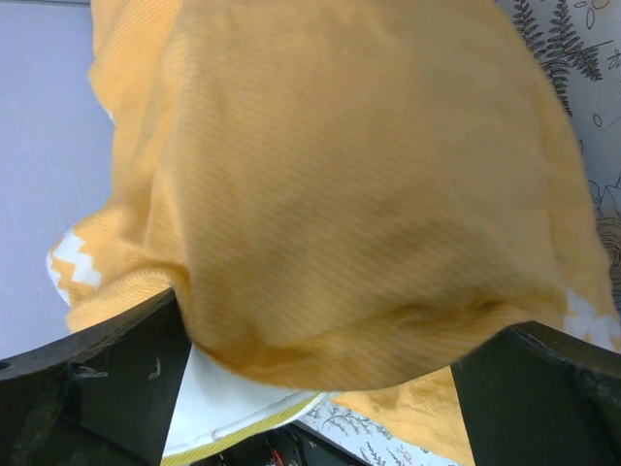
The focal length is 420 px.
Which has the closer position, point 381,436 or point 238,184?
point 238,184

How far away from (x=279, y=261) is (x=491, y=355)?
6.1 cm

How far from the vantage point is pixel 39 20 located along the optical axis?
72.8cm

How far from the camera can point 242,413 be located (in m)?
0.143

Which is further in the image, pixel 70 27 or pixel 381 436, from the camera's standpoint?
pixel 70 27

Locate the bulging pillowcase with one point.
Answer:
[342,184]

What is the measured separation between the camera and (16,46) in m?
0.709

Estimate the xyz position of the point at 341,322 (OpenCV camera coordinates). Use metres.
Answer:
(0.008, 0.024, 0.114)

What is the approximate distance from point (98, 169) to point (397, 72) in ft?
2.523

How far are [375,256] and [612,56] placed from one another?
0.527 feet

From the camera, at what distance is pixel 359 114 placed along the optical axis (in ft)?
0.411

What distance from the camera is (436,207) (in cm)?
11.6

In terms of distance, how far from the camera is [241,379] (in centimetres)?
13.7

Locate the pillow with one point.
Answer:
(220,403)

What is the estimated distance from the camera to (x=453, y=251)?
113mm

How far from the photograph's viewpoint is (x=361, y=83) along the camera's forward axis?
128mm

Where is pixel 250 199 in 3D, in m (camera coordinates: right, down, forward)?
(-0.018, -0.010, 0.126)

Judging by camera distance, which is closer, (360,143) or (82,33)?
(360,143)
